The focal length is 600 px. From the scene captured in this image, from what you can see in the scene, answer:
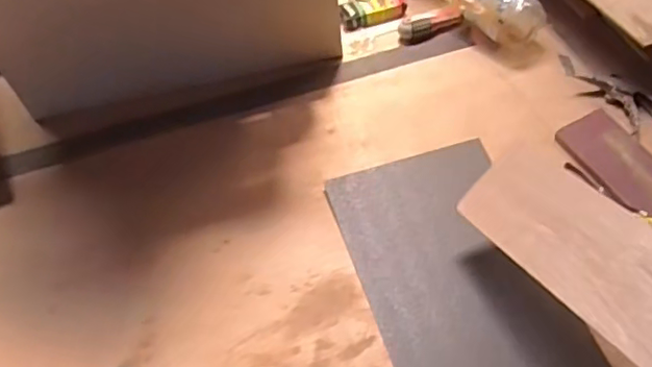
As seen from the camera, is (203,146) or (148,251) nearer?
(148,251)

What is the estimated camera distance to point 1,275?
0.808 m

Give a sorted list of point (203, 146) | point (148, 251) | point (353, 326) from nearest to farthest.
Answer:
point (353, 326), point (148, 251), point (203, 146)

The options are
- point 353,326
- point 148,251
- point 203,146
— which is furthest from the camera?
point 203,146

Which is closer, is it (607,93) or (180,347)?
(180,347)

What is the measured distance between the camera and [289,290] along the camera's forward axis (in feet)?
2.431

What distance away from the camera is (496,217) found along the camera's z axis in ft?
2.192

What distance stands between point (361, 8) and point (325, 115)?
231mm

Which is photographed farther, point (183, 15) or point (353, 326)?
point (183, 15)

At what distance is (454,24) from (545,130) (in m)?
0.259

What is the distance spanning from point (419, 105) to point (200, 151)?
32.6cm

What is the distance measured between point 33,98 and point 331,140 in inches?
16.39

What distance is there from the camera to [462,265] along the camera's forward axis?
73.7 cm

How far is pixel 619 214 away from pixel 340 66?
551mm

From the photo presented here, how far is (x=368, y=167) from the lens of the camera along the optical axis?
2.803 feet

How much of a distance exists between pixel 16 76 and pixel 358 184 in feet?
1.588

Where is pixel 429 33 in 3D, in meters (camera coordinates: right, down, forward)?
(0.174, -0.246, 0.993)

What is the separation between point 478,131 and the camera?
86.8 cm

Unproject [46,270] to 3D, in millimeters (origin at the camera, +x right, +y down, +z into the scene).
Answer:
(-336, 109, 806)

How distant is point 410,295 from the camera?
0.722m

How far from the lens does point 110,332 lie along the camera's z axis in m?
0.744

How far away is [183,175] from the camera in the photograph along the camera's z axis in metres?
0.884

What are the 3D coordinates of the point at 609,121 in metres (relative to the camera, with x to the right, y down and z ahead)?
(0.410, -0.091, 0.821)
